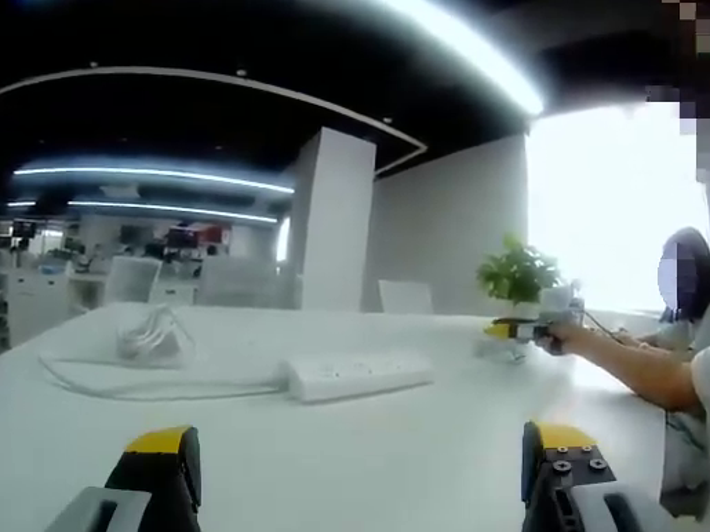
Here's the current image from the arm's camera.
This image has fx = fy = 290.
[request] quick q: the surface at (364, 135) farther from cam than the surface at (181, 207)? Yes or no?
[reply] No
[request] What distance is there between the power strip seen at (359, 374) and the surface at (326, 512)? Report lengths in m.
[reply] Around 0.21m
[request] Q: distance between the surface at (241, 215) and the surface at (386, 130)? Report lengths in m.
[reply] Around 3.17m
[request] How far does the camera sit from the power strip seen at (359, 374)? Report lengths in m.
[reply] Around 0.33m
